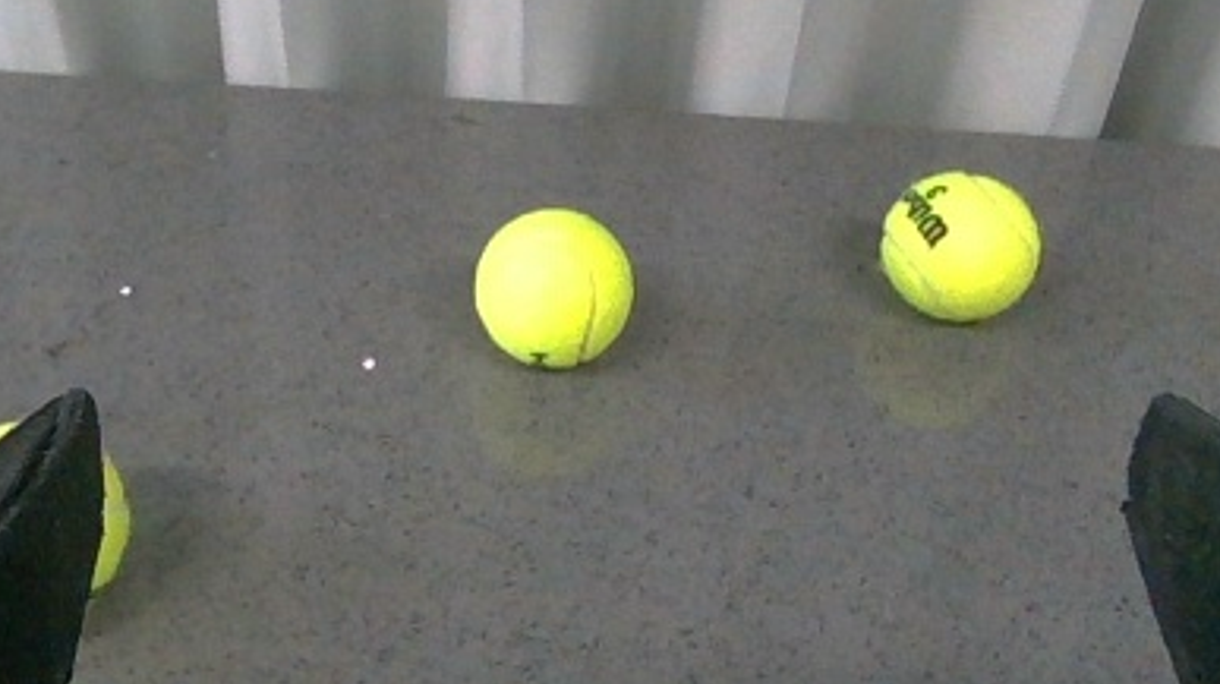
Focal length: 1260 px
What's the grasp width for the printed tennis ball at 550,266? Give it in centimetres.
6.5 cm
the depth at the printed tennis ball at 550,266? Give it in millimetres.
516 mm
